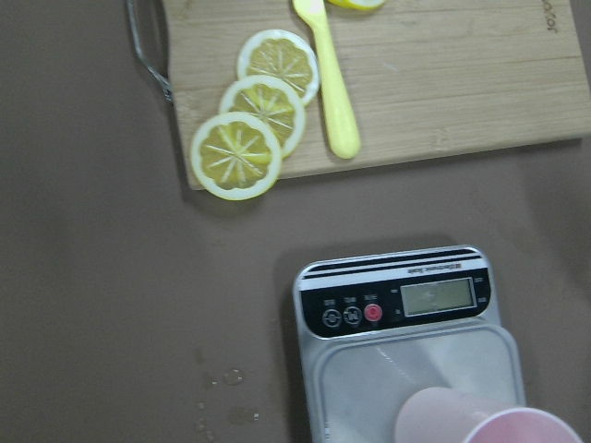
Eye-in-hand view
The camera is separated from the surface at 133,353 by 28.1 centimeters.
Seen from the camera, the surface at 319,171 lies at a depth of 30.4 centimeters.
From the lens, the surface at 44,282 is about 27.5 centimeters away.
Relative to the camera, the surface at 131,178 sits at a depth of 29.1 centimeters.
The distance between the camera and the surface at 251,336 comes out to 29.6 centimeters.
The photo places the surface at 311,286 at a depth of 28.6 centimeters.
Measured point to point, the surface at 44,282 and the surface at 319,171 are 19.5 centimeters apart.
